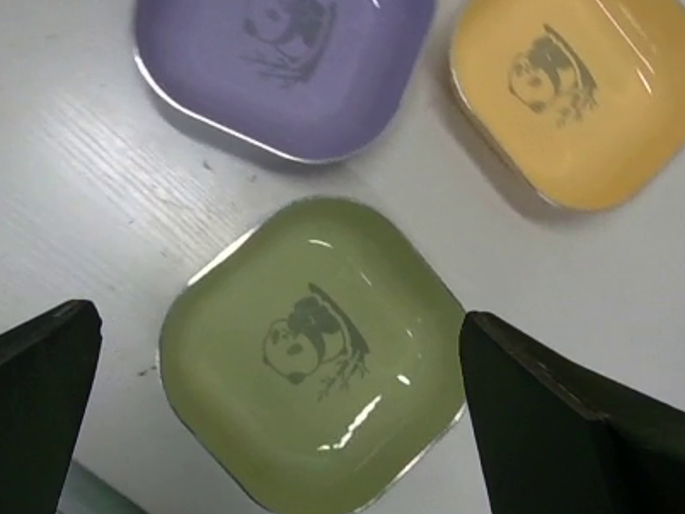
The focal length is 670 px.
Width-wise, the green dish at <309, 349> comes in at 14 centimeters.
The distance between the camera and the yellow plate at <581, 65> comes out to 40 centimeters.
